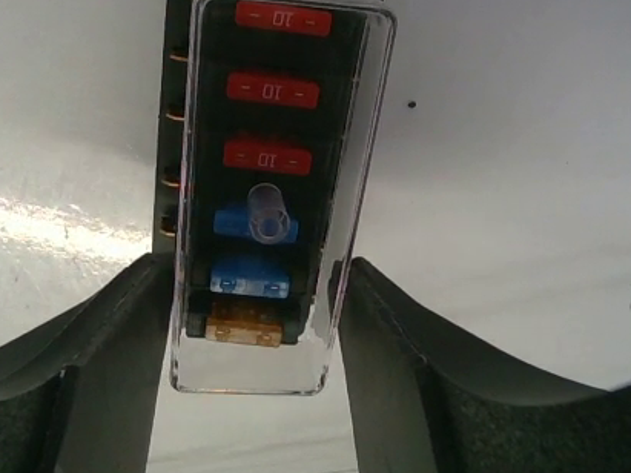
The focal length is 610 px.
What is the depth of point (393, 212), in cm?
18.0
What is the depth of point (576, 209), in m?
0.18
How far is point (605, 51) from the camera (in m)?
0.16
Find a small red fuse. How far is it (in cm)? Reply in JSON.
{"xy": [269, 16], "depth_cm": 11.9}
